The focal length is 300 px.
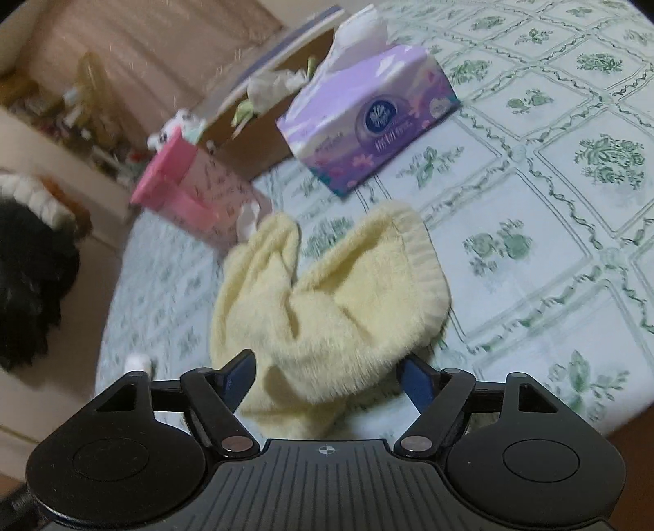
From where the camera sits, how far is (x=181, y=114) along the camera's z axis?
1.910 feet

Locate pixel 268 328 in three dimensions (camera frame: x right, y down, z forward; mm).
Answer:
(-28, 22, 144)

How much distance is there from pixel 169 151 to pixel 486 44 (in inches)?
13.51

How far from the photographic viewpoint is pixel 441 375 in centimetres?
9.4

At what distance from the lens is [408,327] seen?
0.445ft

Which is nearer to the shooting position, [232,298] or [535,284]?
[535,284]

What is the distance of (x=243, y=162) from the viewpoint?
0.36 m

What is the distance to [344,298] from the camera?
0.19 m

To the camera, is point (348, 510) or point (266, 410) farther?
point (266, 410)

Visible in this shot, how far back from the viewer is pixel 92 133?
4.244 ft

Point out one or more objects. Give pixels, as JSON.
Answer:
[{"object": "crumpled yellow towel", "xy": [331, 302]}]

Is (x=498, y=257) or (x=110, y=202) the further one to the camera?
(x=110, y=202)

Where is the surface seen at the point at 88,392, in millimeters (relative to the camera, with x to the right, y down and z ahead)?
(-1123, 518, 1046)

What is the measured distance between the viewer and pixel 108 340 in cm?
56.4

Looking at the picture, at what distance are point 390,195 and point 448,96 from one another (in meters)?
0.10

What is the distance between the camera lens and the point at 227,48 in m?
1.55

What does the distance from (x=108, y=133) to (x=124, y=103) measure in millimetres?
259

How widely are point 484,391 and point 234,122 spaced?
0.49 metres
